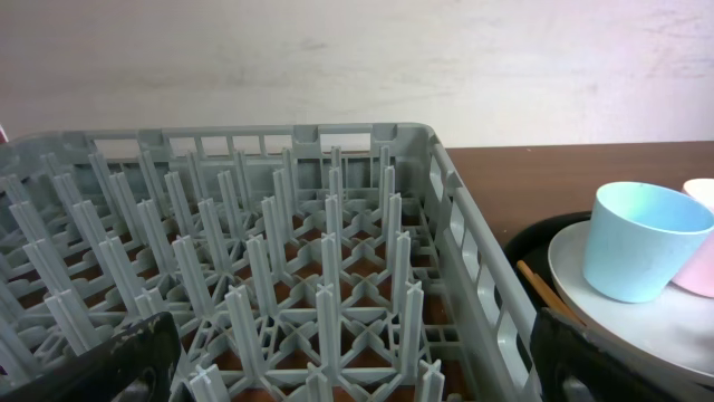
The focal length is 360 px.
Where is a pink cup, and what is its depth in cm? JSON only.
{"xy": [695, 277], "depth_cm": 31.3}
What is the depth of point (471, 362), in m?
0.246
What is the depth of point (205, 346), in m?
0.270
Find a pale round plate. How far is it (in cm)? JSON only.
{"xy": [661, 328], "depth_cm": 29.1}
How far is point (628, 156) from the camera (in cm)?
58.6
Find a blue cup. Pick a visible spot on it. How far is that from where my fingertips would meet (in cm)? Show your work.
Where the fingertips would meet: pixel (354, 329), depth ≈ 9.5 cm
Blue cup: pixel (640, 260), depth ≈ 28.6 cm
Forward = object depth − fingertip depth = 28.6 − 9.5 = 19.1 cm
Right of the fingertips ≈ 22.7 cm
Down from the fingertips ≈ 1.4 cm
Straight-line distance = √(forward² + right² + down²) = √(19.1² + 22.7² + 1.4²) = 29.7 cm
